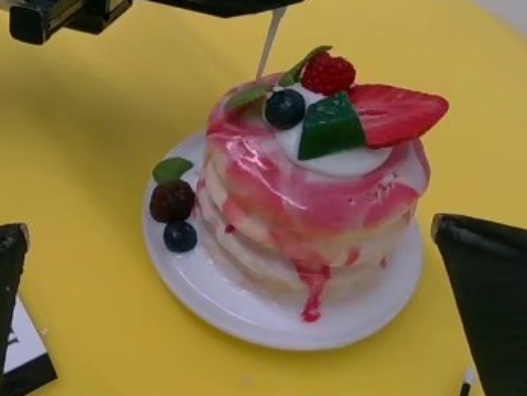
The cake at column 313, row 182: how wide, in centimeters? Probably around 8.2 centimeters.
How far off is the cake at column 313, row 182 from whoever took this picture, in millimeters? It's roughly 204 millimeters from the lens.
